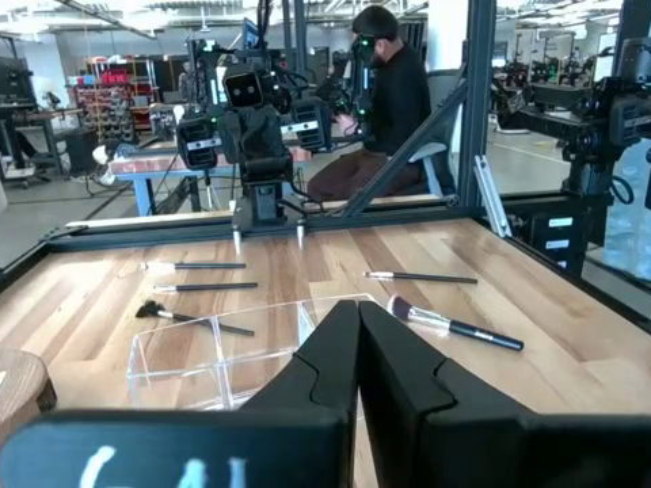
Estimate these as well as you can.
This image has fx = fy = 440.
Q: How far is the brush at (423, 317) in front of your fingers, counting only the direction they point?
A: Roughly 31.3 cm.
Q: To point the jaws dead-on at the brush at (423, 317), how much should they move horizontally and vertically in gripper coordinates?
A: It's 9.4 cm right and 17.0 cm down in the gripper's frame.
